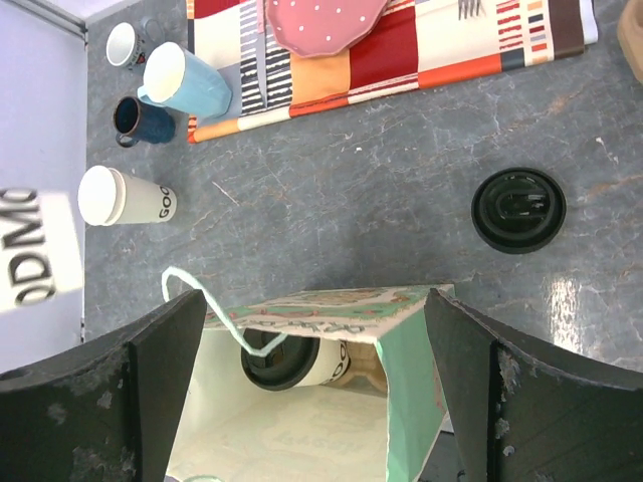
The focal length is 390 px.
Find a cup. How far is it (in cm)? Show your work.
Location: (113, 196)
Opposite edges: (127, 175), (127, 223)
Size in the image = 223 - 175 = 48 px
Physical size ≈ 7.3 cm
Distance from the camera = focal length · physical size / size in the image = 390 · 7.3 / 48 = 59.3 cm
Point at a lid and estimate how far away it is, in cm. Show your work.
Location: (518, 208)
Opposite edges: (518, 168), (518, 253)
Size in the image = 253 - 168 = 85 px
Physical size ≈ 8.9 cm
Distance from the camera = focal length · physical size / size in the image = 390 · 8.9 / 85 = 40.8 cm
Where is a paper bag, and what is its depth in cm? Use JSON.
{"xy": [242, 432], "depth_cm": 37.3}
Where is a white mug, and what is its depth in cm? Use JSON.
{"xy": [131, 45], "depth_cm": 62.2}
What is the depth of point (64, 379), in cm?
6.9
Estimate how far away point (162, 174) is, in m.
0.70
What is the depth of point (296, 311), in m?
0.32
